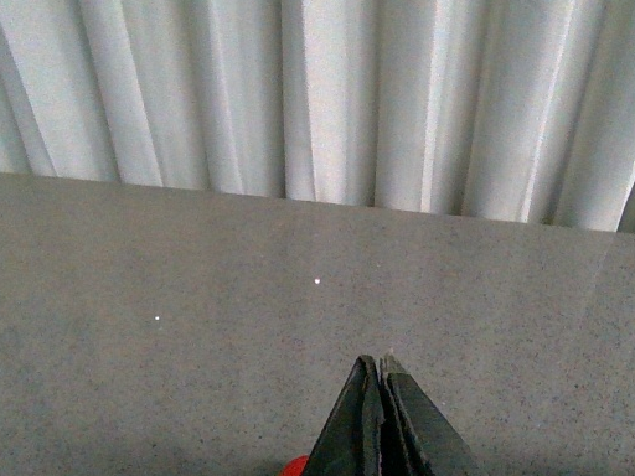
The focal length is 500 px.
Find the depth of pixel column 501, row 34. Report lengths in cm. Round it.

57 centimetres

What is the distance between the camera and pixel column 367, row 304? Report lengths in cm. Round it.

52 centimetres

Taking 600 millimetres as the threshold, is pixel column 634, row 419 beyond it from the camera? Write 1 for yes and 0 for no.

0

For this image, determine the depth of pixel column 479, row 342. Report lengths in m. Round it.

0.46 metres

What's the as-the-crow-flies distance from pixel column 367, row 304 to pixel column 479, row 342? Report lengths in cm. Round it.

12 centimetres

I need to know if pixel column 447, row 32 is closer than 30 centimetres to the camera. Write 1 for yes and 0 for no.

0

